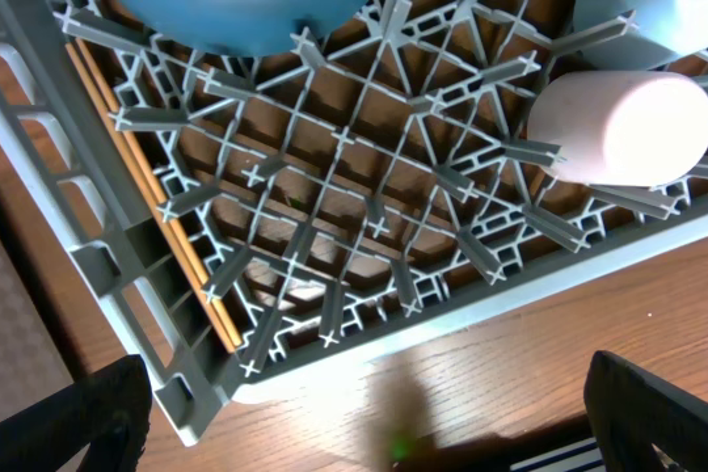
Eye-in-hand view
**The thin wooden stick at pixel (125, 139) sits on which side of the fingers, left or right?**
left

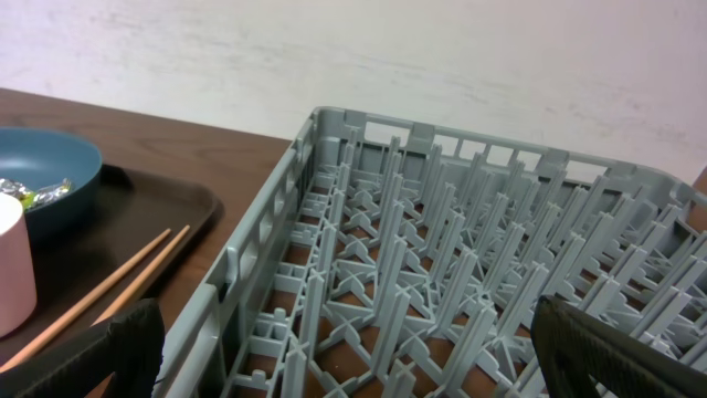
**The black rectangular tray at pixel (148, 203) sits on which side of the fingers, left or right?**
left

